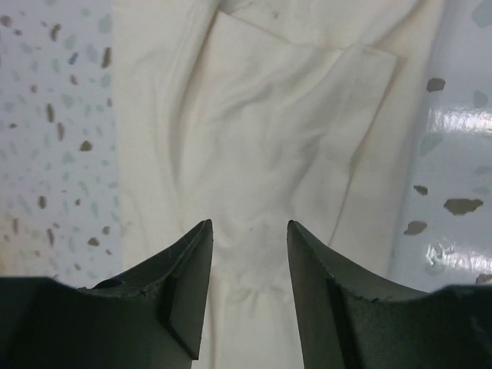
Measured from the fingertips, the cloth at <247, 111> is 0.106 metres away.
